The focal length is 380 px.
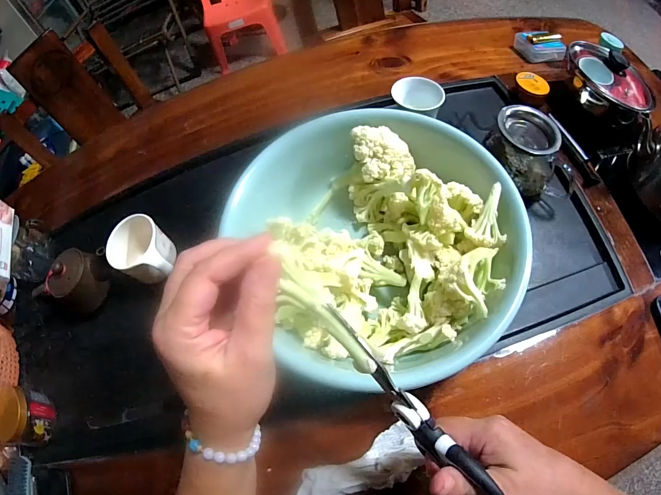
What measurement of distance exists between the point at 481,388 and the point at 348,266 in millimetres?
188

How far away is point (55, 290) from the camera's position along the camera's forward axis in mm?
422

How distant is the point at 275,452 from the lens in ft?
1.13

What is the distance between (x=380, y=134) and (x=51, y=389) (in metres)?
0.59

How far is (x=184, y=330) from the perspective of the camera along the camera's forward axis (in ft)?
0.64

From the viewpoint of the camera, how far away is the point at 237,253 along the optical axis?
213mm

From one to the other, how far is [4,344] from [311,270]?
0.50m

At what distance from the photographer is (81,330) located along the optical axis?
0.47 m

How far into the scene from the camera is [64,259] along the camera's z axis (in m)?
0.43

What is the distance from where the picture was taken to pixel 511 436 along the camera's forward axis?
0.704ft

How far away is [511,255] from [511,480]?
0.712 ft

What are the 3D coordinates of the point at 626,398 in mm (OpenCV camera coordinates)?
(353, 157, 321)

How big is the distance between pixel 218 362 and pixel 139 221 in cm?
35.5

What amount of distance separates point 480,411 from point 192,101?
2.172 feet

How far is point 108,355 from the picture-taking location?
17.72 inches

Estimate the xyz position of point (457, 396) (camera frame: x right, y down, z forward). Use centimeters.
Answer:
(13.1, 14.7, 35.0)

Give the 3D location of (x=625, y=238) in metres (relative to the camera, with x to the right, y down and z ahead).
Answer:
(0.407, -0.032, 0.410)

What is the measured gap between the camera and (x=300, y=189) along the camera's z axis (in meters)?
0.47
